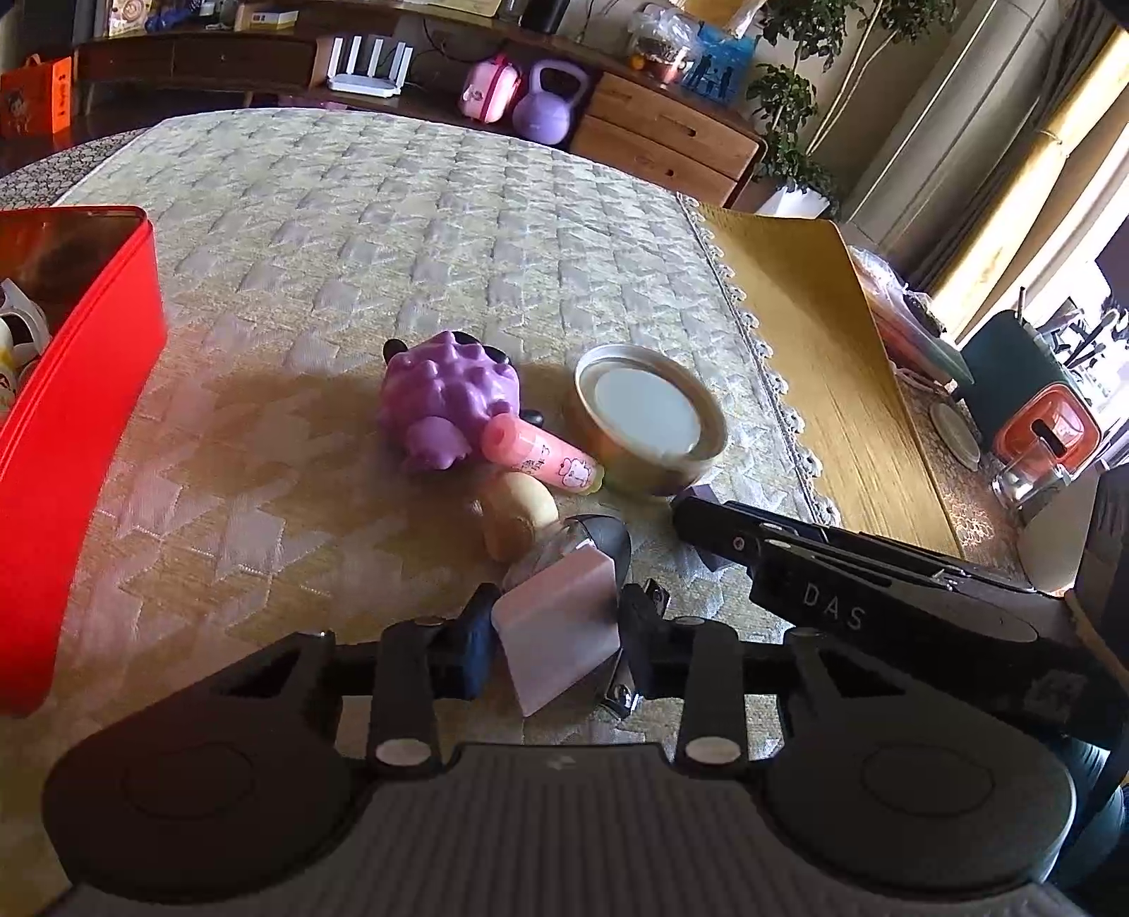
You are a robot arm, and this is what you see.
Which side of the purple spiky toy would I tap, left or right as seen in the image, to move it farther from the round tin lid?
right
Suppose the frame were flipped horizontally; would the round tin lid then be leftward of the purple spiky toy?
yes
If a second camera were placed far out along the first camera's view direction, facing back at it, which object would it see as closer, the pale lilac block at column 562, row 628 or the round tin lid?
the round tin lid
